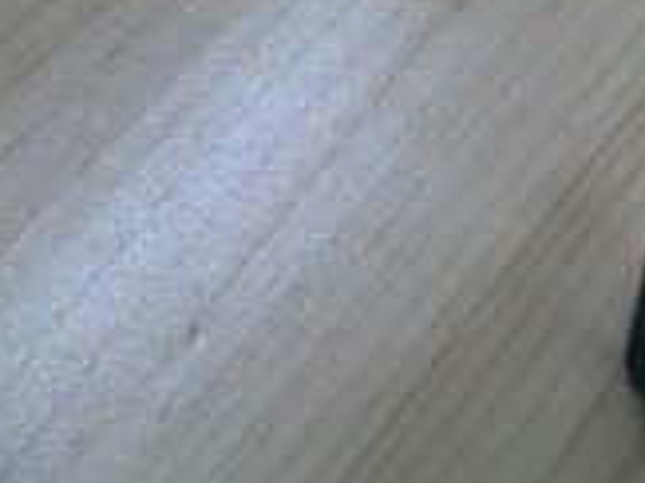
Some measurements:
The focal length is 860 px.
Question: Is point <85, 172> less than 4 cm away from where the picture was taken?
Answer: Nope.

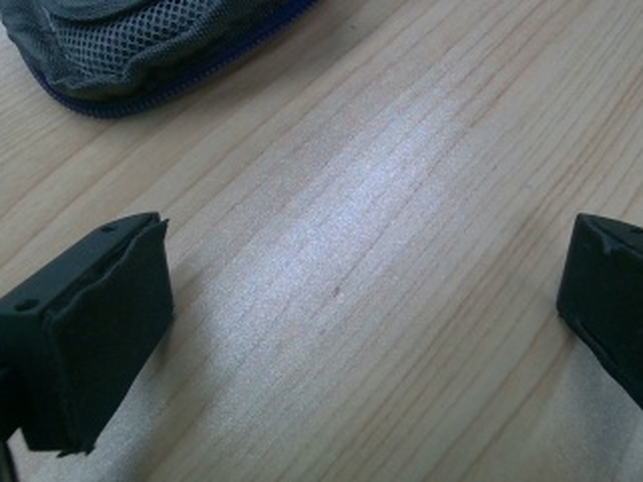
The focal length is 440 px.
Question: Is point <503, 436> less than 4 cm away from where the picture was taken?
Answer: Nope.

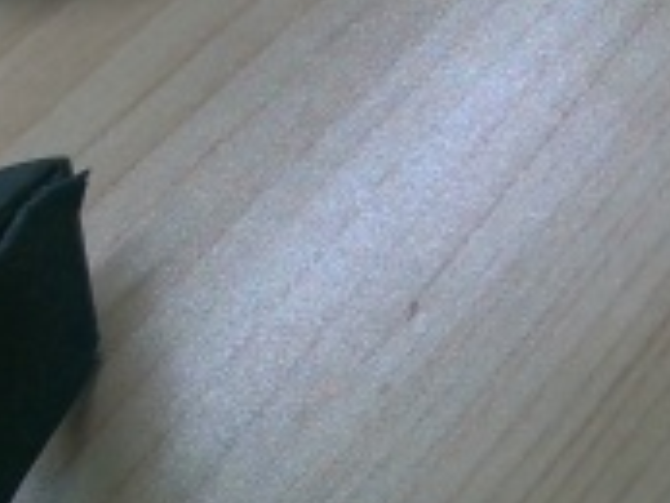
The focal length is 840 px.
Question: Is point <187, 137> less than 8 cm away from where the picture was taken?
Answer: Nope.

